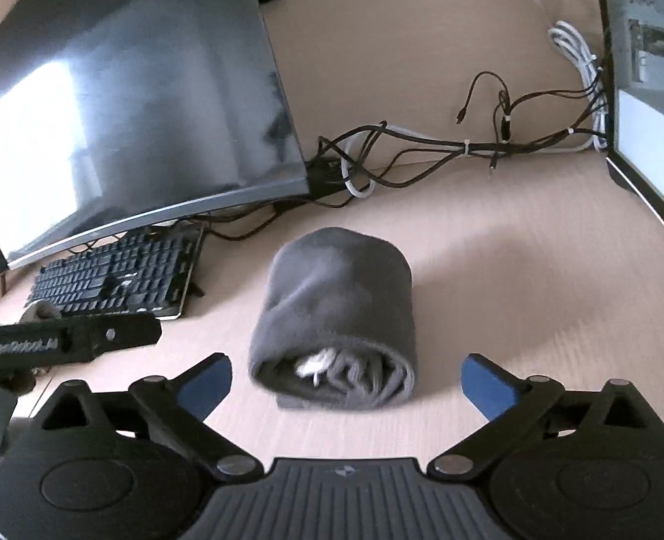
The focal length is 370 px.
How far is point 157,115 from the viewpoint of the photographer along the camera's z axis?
0.347 metres

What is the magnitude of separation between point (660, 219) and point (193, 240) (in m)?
0.544

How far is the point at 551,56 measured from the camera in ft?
1.168

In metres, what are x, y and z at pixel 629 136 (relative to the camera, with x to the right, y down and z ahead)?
(0.336, -0.153, 0.298)

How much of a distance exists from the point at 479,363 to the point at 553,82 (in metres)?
0.452

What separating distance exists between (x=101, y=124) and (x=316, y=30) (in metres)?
0.306

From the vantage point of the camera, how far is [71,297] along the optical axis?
0.469 meters

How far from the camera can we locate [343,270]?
0.917 ft

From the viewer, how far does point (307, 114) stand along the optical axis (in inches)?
19.88

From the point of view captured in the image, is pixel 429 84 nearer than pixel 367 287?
No

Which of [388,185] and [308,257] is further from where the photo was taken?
[388,185]

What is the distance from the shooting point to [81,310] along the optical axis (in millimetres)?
444

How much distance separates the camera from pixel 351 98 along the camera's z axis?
475 millimetres

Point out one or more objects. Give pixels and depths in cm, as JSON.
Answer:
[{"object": "dark grey garment", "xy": [336, 315], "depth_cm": 24.4}, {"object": "black keyboard", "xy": [114, 276], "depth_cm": 47.1}, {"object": "dark curved monitor", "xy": [129, 93], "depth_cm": 33.9}]

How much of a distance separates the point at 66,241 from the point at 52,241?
0.074 m

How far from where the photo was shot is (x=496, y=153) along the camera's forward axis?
42.5 centimetres

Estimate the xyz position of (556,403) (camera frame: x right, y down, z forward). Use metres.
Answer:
(0.054, 0.033, 0.074)

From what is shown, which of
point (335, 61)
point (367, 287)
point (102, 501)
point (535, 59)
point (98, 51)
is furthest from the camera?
point (335, 61)
